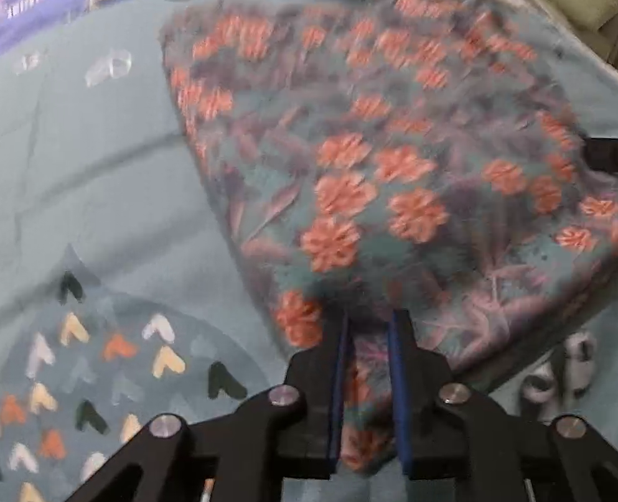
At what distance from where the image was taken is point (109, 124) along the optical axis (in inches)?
8.25

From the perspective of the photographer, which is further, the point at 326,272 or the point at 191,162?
the point at 191,162

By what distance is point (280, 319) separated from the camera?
0.12 metres

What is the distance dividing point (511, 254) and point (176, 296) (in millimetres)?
128

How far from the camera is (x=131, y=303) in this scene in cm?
14.2

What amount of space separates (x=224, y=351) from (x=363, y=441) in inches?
2.27

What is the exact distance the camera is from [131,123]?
207mm

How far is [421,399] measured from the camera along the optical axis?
75 mm

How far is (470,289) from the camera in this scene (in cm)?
12.0

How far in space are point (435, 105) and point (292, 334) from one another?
134 millimetres

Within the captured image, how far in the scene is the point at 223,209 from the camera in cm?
14.6

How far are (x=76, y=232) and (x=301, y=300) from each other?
0.12 meters

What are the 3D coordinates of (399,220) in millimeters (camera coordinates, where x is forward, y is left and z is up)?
(126, -30, 10)

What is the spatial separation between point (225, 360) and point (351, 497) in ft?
0.21

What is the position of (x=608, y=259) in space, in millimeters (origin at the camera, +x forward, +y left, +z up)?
(124, -124, -5)

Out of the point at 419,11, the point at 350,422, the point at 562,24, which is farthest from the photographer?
the point at 562,24

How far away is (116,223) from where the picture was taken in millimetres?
163

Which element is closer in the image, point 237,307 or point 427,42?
point 237,307

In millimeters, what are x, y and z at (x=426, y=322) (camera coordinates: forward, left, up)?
(116, -36, -23)

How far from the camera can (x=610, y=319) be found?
13.1 cm

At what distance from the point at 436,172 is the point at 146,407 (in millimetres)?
137

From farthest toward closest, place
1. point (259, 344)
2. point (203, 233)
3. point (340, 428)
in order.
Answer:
point (203, 233), point (259, 344), point (340, 428)
